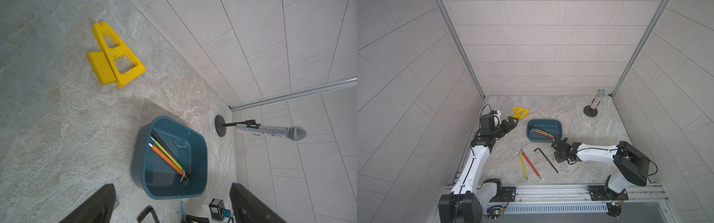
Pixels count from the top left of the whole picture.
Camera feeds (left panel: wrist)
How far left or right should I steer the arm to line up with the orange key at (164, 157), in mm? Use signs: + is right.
-26
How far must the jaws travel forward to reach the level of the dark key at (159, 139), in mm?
214
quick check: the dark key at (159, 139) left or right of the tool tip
left
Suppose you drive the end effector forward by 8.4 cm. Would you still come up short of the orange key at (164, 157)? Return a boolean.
true
